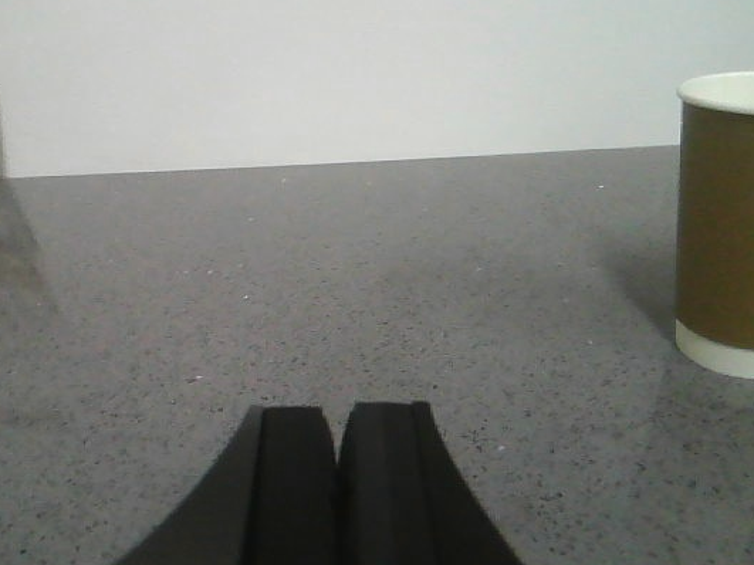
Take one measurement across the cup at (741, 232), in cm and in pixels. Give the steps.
Real size ≈ 14.9 cm
Edges: (741, 73), (741, 376)
Apparent size = 376 − 73 = 303 px
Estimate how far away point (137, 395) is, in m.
0.359
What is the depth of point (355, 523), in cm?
8.4
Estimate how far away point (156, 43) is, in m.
0.697
